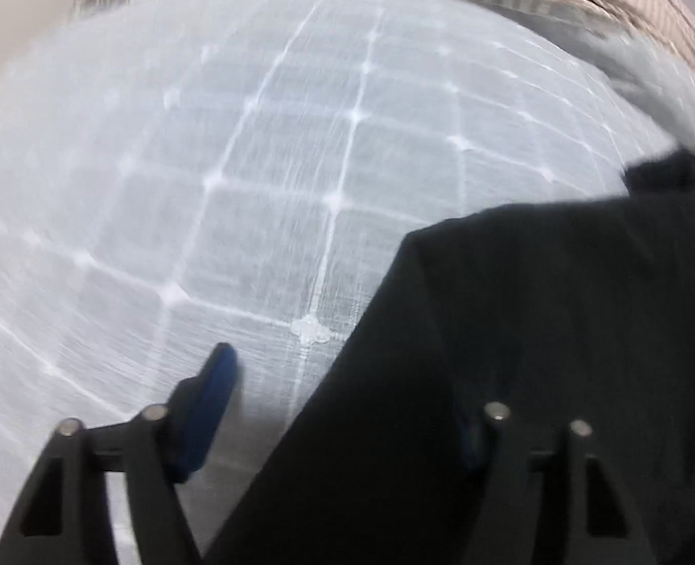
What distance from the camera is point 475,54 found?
0.740ft

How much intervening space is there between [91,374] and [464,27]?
17.57 inches

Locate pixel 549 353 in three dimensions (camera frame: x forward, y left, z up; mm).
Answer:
(124, -96, -34)

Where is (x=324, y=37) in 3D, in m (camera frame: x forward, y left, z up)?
(0.210, 0.016, 0.210)

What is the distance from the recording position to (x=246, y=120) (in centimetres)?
16.2

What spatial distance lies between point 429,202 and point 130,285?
150mm

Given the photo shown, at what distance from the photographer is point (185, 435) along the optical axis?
0.068 m

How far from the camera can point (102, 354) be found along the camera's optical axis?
0.352 ft

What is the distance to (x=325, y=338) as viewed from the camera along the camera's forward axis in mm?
122

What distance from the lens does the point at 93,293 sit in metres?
0.116

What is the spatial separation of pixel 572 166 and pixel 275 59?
237 mm

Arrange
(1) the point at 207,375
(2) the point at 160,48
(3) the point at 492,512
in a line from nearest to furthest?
(3) the point at 492,512, (1) the point at 207,375, (2) the point at 160,48

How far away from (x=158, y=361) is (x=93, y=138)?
177mm

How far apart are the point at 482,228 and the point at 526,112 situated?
0.469ft

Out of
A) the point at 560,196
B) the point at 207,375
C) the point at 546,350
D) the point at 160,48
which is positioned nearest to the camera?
the point at 207,375

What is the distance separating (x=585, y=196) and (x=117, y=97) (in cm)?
36.4

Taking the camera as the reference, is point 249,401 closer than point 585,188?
Yes

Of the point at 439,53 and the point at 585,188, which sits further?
the point at 439,53

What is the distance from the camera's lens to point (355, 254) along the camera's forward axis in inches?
5.35

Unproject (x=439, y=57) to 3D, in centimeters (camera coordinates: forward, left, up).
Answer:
(21.2, -8.4, 19.2)

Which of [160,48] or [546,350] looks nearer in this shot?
[546,350]

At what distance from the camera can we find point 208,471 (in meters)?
0.098

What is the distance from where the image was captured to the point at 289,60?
190mm
